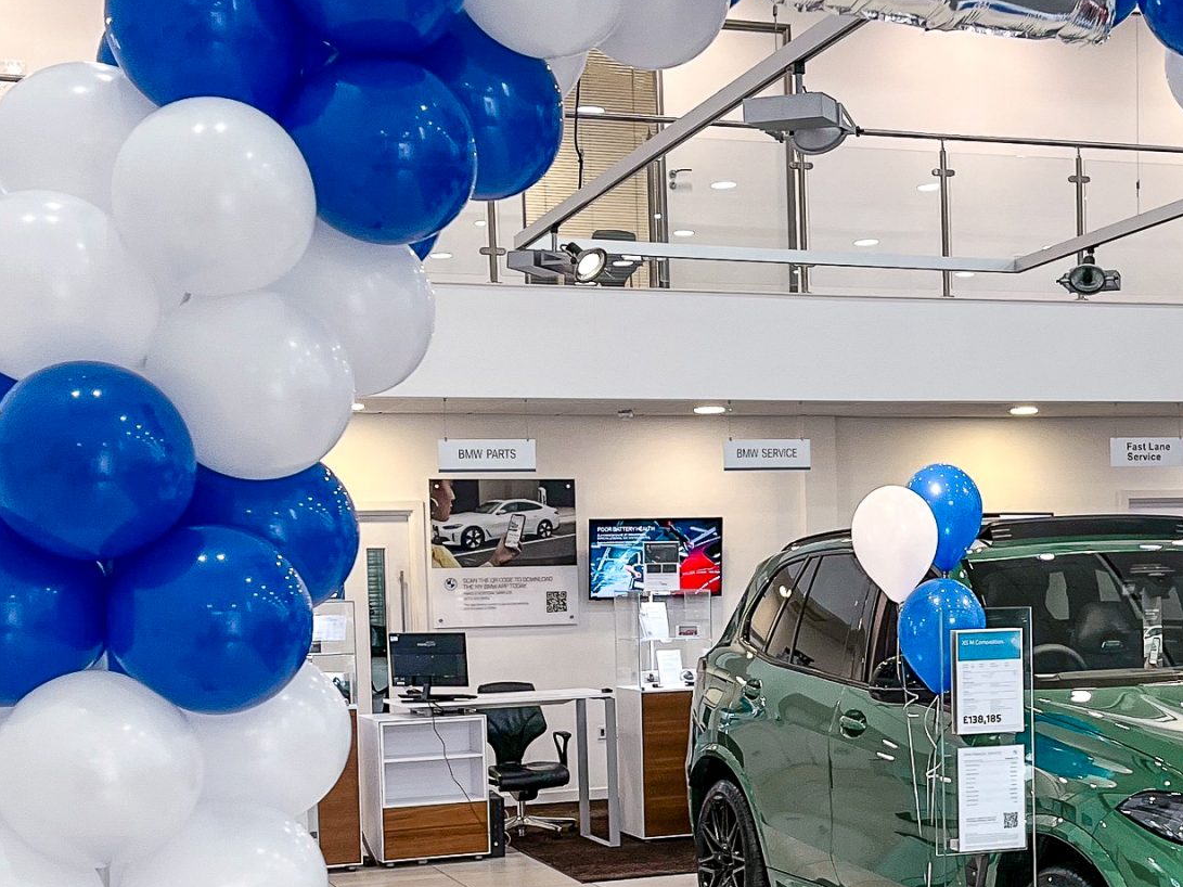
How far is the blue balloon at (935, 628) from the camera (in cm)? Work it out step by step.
Edges: (965, 582), (914, 675)
Real size ≈ 28.4 cm
Apparent size = √((965 − 914)² + (675 − 582)²) = 106 px
Focal length ≈ 2060 px
Depth = focal length × real size ÷ apparent size = 2060 × 28.4 ÷ 106 = 551.9 cm
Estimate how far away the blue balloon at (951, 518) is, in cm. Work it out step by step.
Edges: (922, 467), (954, 570)
Real size ≈ 29.9 cm
Apparent size = √((954 − 922)² + (570 − 467)²) = 108 px
Depth = focal length × real size ÷ apparent size = 2060 × 29.9 ÷ 108 = 570.3 cm
